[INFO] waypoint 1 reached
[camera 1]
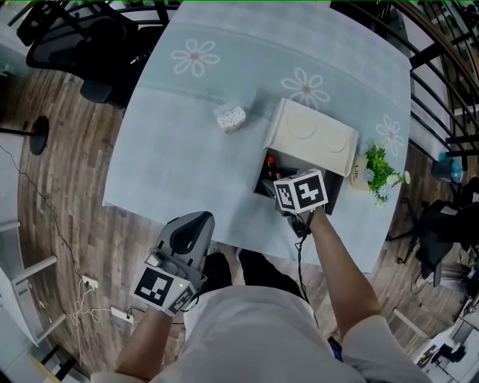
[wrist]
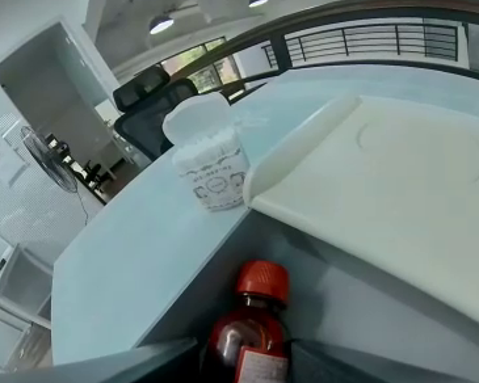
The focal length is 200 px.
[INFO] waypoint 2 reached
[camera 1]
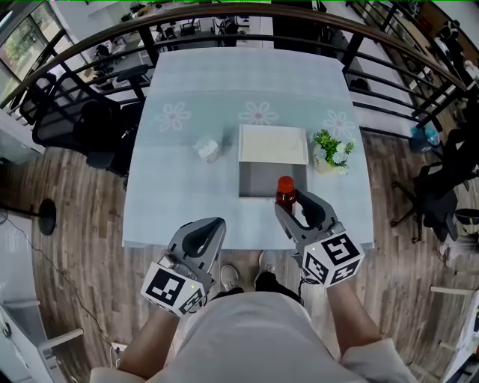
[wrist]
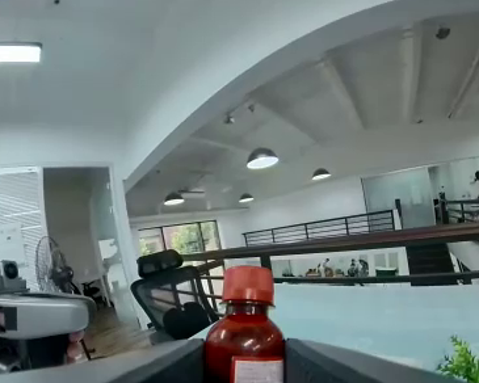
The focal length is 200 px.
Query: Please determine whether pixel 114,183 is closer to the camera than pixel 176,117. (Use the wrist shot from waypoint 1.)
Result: no
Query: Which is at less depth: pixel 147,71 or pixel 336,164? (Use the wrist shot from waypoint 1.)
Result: pixel 336,164
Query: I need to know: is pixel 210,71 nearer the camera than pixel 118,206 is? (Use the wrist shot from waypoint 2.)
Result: yes
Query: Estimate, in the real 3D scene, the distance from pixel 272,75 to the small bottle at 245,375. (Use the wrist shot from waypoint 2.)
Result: approx. 1.660 m
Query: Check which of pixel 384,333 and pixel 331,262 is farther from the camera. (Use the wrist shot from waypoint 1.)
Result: pixel 331,262
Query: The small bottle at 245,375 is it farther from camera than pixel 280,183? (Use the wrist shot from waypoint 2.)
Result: no
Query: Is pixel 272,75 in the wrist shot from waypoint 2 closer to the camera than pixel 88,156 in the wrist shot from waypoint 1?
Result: yes
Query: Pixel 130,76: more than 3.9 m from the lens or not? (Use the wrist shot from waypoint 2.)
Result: no
